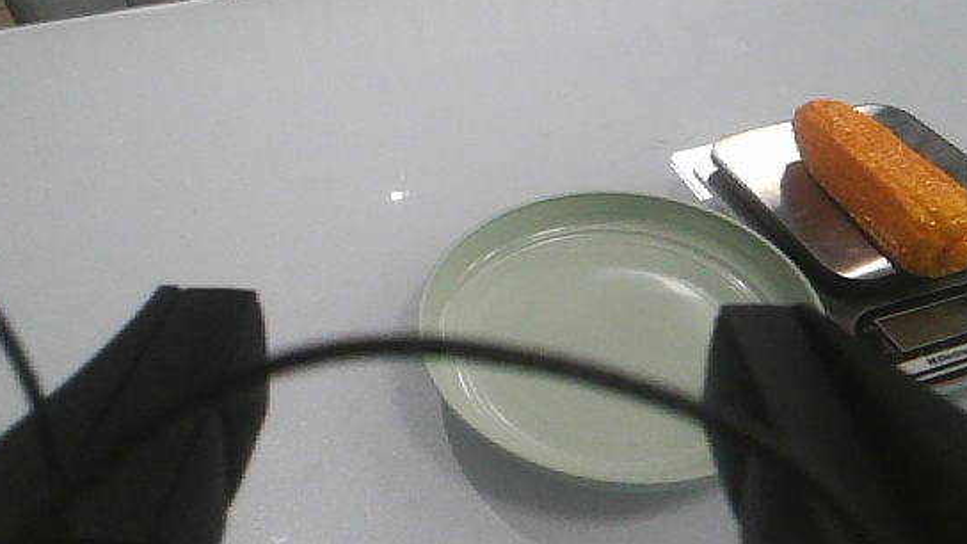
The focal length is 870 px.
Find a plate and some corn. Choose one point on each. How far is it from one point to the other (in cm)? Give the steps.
Plate: pixel (617, 280), depth ≈ 48.2 cm
Corn: pixel (925, 221), depth ≈ 41.5 cm
Gap across the image ≈ 14.0 cm
Depth gap = 48.2 − 41.5 = 6.7 cm
Total distance = √(gap across the image² + depth gap²) = √(14.0² + 6.7²) = 15.5 cm
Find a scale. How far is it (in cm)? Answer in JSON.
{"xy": [948, 328], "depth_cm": 42.2}
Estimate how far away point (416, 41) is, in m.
0.770
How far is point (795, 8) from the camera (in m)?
0.781
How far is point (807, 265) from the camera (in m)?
0.450
